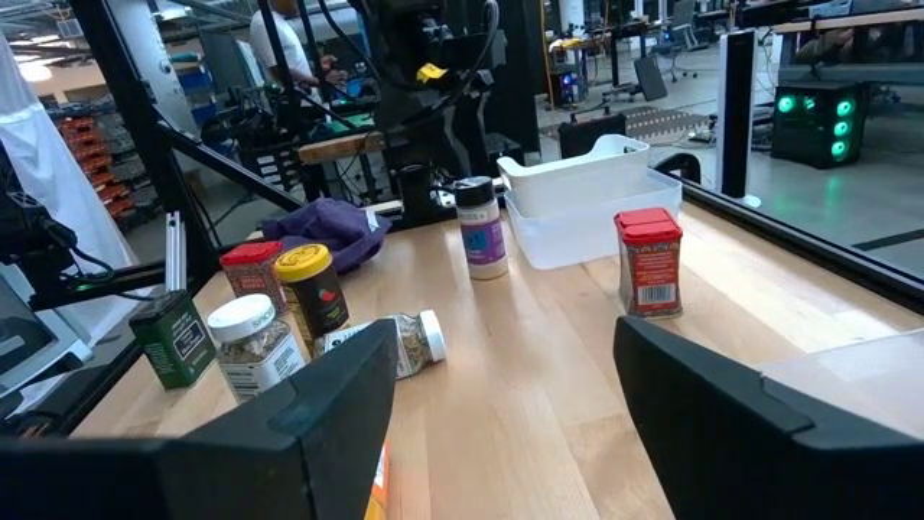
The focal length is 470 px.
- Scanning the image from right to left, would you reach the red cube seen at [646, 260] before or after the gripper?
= before
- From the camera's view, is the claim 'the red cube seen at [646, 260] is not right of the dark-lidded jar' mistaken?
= yes
